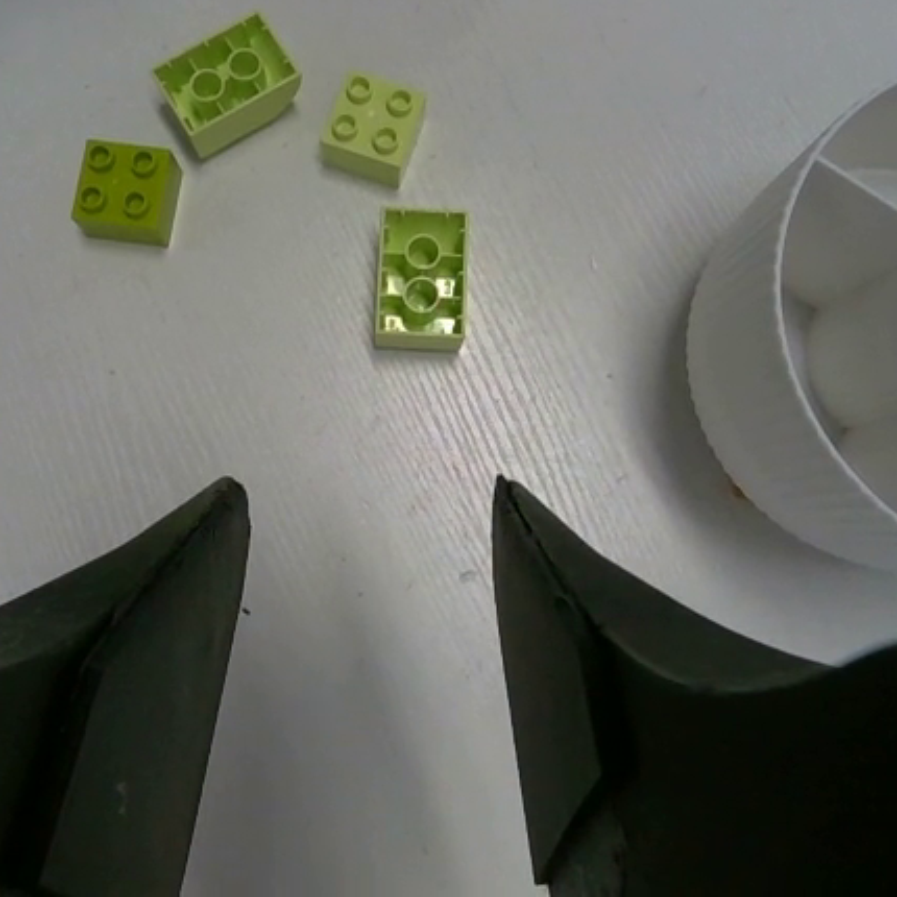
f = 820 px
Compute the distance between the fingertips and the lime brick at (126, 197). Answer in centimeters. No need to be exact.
19 centimeters.
